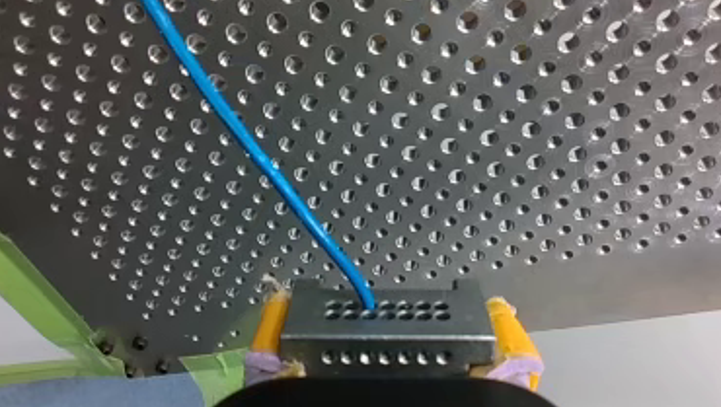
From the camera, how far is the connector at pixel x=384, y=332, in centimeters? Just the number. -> 11.0
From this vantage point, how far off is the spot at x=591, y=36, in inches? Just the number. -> 10.0
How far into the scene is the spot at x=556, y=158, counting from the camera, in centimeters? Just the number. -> 29.4
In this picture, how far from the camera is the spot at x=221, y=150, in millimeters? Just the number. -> 311
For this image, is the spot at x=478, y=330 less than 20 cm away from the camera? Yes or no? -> yes
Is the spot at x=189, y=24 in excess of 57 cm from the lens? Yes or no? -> no
